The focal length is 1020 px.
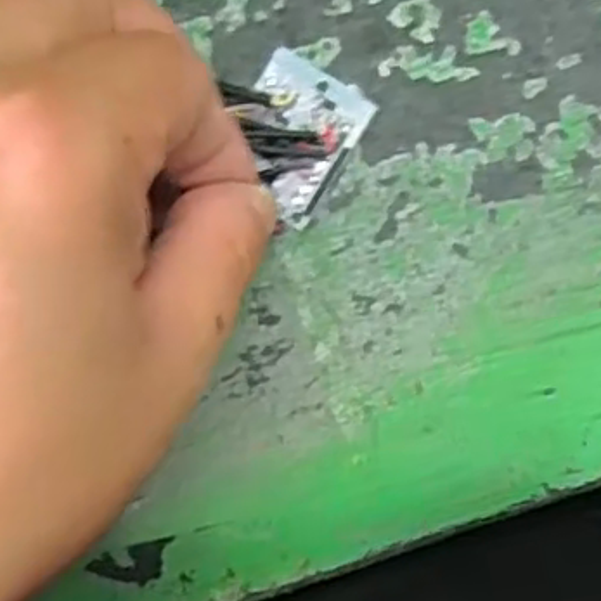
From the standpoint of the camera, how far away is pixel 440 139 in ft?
0.741

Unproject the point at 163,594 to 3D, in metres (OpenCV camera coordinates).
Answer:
(-0.031, 0.068, 0.235)

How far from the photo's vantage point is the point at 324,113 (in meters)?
0.222

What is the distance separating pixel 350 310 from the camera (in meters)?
0.228

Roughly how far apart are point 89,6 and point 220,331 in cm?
6.2

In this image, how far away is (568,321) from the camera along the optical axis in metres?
0.230

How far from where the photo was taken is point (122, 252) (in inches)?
6.23

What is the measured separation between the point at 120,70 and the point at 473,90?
91 mm

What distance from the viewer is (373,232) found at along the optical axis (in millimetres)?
227

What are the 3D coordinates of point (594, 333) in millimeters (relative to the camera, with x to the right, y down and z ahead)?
(67, 8, 230)

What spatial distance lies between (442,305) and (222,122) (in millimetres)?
67

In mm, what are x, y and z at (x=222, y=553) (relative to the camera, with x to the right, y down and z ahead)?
(-18, 58, 234)

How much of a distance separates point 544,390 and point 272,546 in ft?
0.235

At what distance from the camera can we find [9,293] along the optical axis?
145 mm

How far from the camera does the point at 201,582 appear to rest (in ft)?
0.767

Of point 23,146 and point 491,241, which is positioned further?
point 491,241

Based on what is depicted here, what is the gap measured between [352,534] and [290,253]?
0.066 m

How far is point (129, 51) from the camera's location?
0.551 feet

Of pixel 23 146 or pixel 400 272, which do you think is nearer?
pixel 23 146

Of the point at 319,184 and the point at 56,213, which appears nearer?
the point at 56,213

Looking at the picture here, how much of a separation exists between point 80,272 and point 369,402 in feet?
0.317
